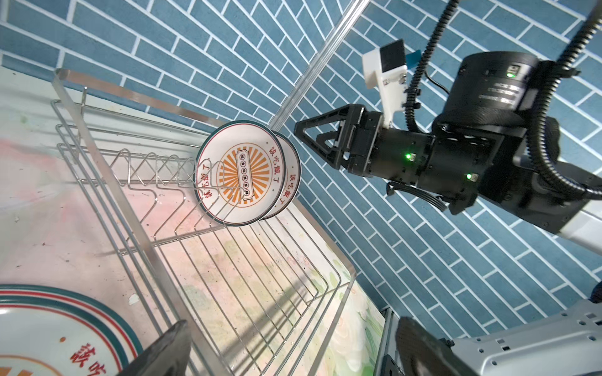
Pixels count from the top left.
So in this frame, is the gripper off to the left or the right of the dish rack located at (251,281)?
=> right
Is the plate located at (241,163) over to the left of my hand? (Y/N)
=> Y
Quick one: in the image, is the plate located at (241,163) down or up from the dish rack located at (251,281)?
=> up
